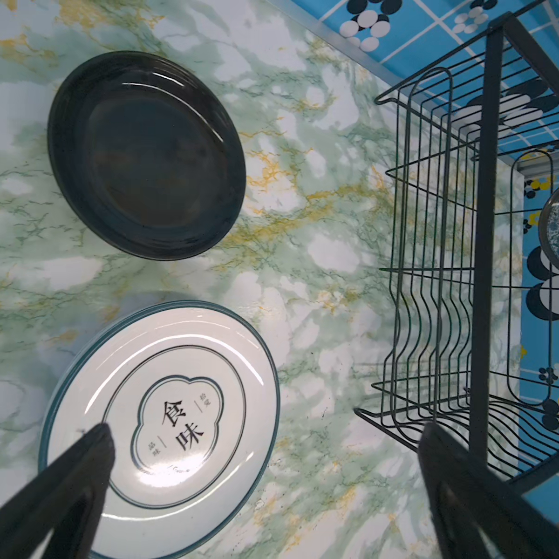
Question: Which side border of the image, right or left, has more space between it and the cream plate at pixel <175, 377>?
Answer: Right.

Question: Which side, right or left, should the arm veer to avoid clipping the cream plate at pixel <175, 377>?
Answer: Right.

